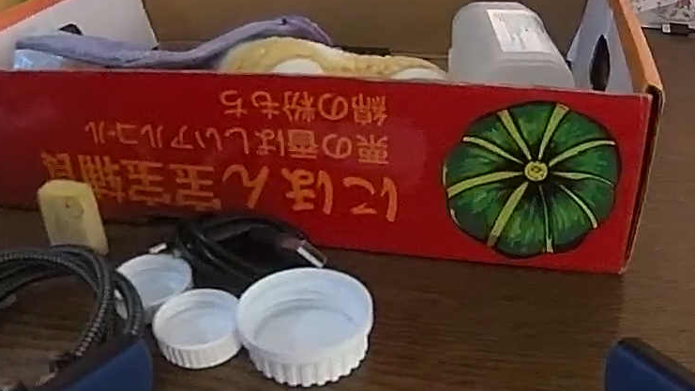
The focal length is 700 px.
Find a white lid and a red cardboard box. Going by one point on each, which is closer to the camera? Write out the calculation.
White lid: pixel (302, 321), depth ≈ 20.7 cm
Red cardboard box: pixel (412, 168), depth ≈ 23.8 cm
Compare the depths: 20.7 < 23.8
Closer: white lid
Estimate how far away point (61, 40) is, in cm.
30.4
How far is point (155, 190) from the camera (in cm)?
26.9
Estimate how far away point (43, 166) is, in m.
0.277
